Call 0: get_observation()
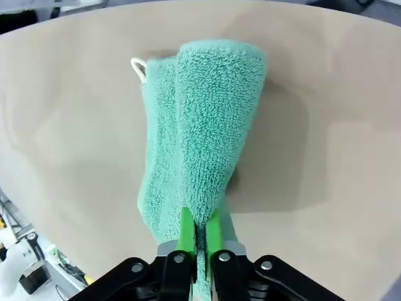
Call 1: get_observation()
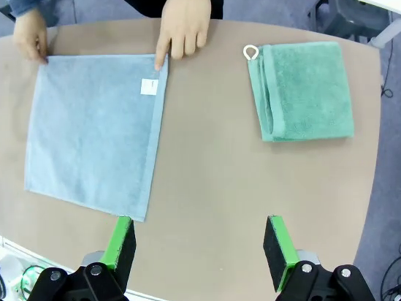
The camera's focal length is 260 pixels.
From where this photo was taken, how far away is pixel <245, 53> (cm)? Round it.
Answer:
49
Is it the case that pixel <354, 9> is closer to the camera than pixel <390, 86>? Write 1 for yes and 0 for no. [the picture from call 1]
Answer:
1
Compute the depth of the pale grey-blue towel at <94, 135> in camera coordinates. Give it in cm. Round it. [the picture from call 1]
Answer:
54
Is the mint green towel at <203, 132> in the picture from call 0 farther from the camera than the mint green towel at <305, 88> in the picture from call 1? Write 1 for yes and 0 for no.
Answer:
0
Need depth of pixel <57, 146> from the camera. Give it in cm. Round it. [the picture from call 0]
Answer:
44
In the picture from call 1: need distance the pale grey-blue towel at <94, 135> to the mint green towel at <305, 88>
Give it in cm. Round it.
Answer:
43
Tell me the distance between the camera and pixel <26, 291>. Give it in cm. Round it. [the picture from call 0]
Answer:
263
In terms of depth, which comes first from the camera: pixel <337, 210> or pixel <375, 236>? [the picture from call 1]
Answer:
pixel <337, 210>
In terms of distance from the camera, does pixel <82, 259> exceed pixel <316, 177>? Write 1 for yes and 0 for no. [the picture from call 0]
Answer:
1
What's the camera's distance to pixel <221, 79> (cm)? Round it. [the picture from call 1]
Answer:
50
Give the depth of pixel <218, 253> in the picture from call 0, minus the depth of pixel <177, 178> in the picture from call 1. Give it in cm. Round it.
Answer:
-40
